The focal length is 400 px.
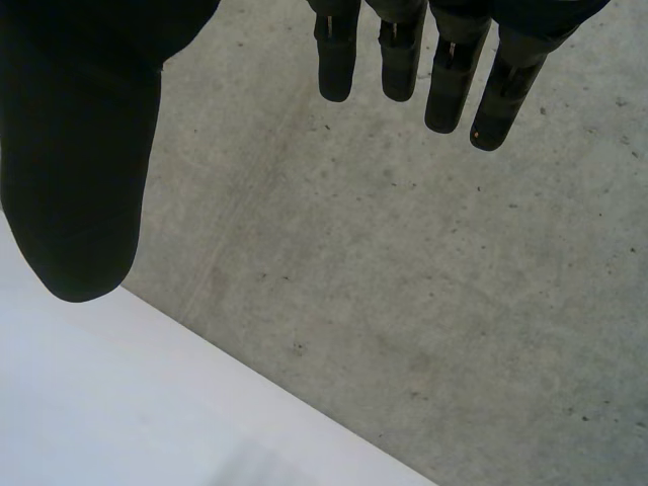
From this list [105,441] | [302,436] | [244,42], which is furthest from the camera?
[244,42]

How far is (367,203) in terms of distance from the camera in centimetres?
66.0

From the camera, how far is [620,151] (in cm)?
59.3

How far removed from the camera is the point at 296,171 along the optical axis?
0.682 metres

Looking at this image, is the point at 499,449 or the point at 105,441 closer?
the point at 105,441

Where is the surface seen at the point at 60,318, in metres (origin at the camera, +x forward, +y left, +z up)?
(0.540, 0.355, -0.108)

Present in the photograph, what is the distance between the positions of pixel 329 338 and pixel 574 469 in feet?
1.378

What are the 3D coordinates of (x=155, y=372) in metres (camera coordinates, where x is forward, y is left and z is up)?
(0.536, 0.223, -0.179)

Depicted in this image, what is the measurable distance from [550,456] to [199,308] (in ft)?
2.018

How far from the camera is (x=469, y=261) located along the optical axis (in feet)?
2.069

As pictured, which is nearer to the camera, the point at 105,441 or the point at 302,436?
the point at 105,441

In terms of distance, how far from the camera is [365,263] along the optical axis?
66.0 centimetres

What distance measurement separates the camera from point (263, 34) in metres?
0.693

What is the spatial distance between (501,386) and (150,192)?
68.3 cm

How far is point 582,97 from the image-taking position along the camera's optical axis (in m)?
0.603

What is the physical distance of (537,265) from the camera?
24.13 inches

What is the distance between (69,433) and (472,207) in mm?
592

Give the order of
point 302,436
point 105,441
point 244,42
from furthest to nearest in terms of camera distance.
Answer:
point 244,42, point 302,436, point 105,441

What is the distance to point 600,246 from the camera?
23.49 inches

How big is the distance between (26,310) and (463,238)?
631 millimetres

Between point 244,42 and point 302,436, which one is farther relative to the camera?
point 244,42

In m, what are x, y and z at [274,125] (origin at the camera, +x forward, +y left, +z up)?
(0.689, 0.078, 0.198)

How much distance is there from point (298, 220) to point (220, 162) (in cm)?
17.6
